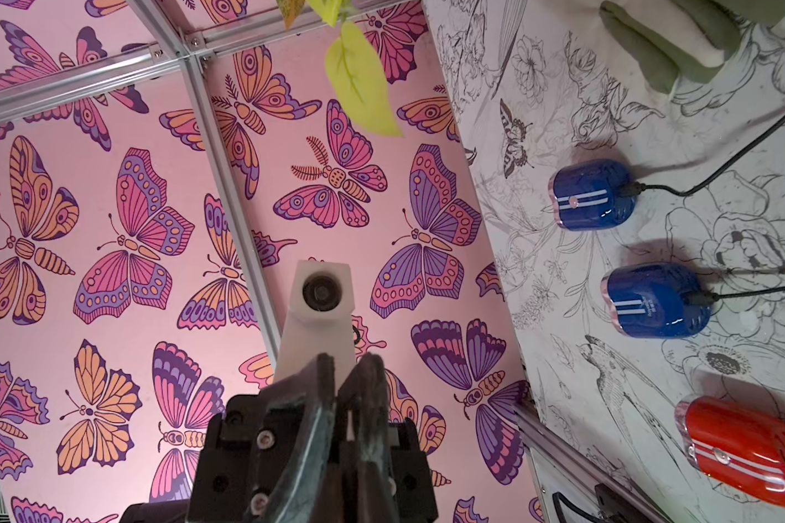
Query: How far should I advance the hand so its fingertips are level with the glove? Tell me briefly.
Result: Looks like 192 mm.
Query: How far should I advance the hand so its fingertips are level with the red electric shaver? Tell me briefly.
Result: Looks like 105 mm.
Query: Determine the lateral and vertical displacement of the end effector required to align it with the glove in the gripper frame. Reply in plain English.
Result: 194 mm to the right and 115 mm up to line up with the glove.
